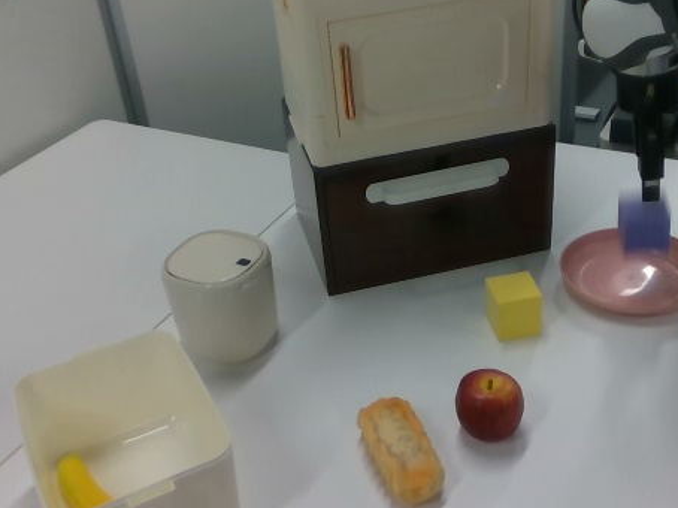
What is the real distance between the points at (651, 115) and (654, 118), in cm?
0.6
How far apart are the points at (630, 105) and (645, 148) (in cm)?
5.8
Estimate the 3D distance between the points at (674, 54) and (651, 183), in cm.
16.9
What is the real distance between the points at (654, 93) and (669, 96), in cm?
2.1
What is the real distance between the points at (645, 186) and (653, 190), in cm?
1.2
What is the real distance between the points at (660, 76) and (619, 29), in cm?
19.2
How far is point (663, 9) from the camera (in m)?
0.881
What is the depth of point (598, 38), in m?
0.967
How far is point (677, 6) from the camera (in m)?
0.865
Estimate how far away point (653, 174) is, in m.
1.130
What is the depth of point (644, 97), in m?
1.110
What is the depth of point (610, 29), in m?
0.947
